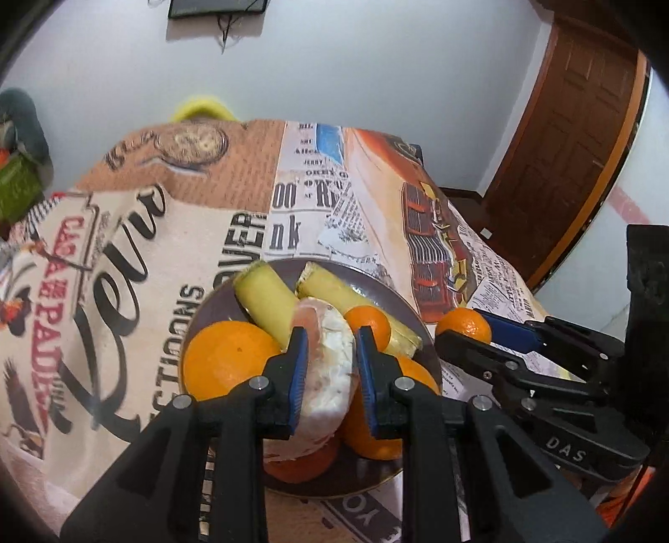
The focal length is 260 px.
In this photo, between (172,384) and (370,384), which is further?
(172,384)

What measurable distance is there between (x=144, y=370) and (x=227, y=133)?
400 millimetres

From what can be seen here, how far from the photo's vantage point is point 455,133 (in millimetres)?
1416

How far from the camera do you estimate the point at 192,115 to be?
826mm

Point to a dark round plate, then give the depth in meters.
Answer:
[378, 294], 0.225 meters

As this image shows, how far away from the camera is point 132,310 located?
16.7cm

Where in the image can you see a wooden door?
[581,138]

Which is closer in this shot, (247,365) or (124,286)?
(247,365)

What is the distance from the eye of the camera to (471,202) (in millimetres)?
1919

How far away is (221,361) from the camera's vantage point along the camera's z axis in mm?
121

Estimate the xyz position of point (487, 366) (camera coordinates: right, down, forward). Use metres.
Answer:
(0.074, 0.047, 0.103)

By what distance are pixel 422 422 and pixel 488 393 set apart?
0.189 m

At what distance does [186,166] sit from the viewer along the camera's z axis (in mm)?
299

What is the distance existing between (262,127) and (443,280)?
42.0cm

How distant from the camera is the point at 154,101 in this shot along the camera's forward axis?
0.710 metres

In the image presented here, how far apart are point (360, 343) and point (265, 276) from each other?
0.101 metres

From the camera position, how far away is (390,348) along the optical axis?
0.546 feet

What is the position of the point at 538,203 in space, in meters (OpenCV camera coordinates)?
(1.505, -0.485, 1.418)

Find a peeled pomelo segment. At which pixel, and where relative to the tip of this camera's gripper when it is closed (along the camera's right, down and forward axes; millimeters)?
(330, 368), offset (-2, 12, -15)

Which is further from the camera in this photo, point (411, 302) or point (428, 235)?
point (428, 235)
